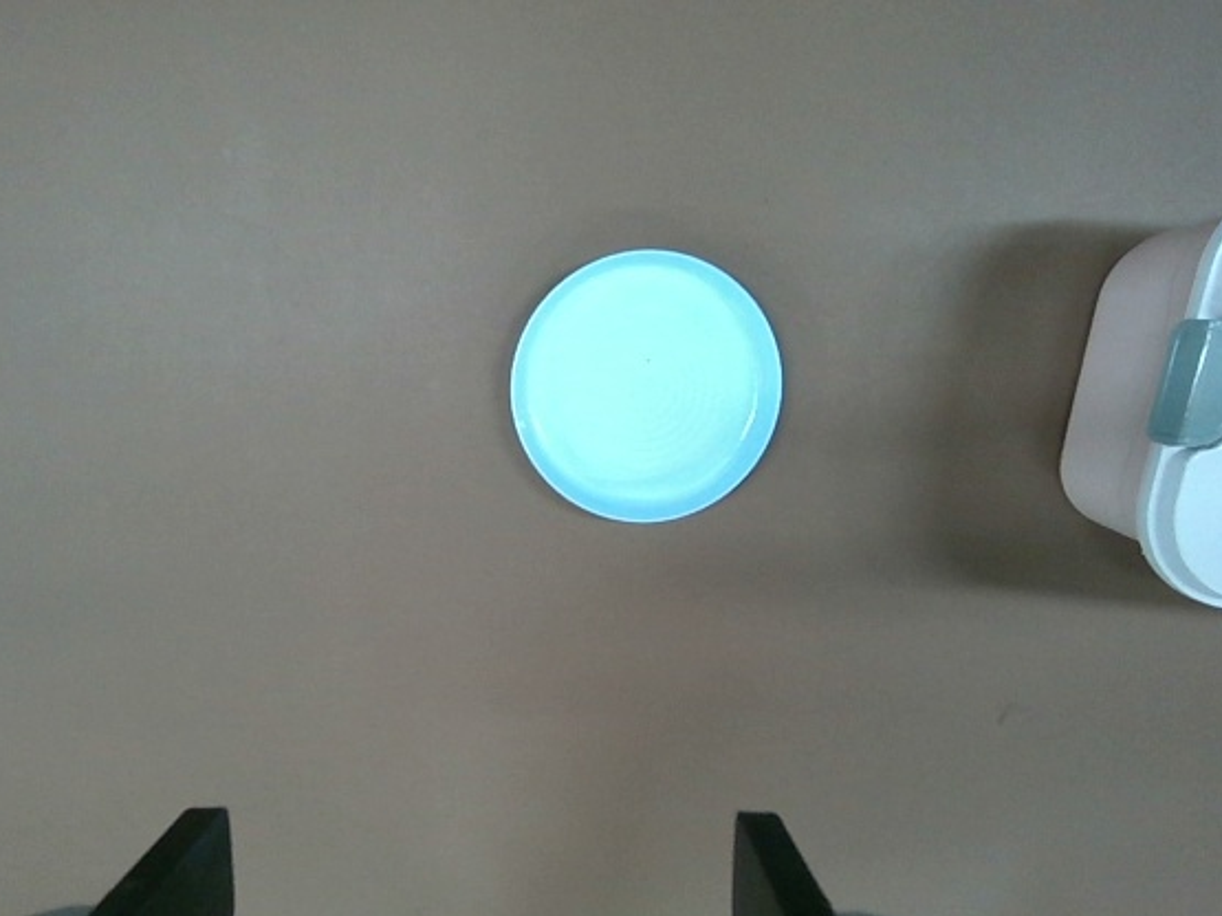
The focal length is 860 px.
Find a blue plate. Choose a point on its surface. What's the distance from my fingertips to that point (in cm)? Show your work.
Where the fingertips would meet: at (481, 860), depth ≈ 16.4 cm
Blue plate: at (648, 368), depth ≈ 59.7 cm
Ahead = object depth − fingertip depth = 59.7 − 16.4 = 43.3 cm
Right of the fingertips ≈ 8.9 cm
Down from the fingertips ≈ -18.0 cm
Distance = √(ahead² + right² + down²) = √(43.3² + 8.9² + (-18.0)²) = 47.7 cm
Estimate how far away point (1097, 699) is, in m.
0.64
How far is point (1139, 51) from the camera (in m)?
0.54
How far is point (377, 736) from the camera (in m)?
0.68
